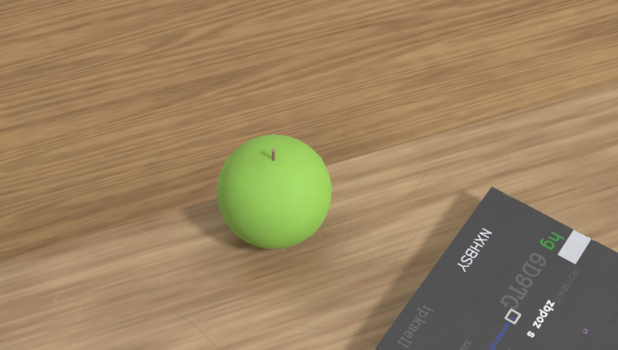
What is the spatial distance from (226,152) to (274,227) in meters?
1.273

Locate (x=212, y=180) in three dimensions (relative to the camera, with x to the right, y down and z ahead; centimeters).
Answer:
(-17.3, 1.0, 193.1)

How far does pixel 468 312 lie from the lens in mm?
693

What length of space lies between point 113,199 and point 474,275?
1.277 meters

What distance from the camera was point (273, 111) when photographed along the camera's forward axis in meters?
2.030

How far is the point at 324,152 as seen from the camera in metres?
1.973

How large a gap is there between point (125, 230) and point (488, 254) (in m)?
0.253

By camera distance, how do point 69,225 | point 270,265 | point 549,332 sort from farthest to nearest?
point 69,225, point 270,265, point 549,332

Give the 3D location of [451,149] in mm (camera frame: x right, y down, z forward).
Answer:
(107, -19, 807)

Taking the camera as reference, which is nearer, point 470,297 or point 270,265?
point 470,297

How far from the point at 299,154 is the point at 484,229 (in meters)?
0.137

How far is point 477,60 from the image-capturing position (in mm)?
2116

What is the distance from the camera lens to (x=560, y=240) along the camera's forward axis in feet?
2.386

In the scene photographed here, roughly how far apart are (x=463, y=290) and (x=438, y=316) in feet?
0.085

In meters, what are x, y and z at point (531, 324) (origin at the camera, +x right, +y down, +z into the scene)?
(0.142, 0.095, 0.689)

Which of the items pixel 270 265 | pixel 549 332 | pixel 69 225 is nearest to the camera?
pixel 549 332

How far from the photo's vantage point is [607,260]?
0.718 meters

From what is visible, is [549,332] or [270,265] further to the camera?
[270,265]

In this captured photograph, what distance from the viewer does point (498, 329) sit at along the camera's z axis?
0.686 metres

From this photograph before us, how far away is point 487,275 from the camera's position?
0.710 meters

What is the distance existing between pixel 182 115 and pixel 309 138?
0.799 ft

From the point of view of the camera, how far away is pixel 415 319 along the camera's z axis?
689 millimetres

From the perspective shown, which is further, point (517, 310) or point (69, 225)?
point (69, 225)
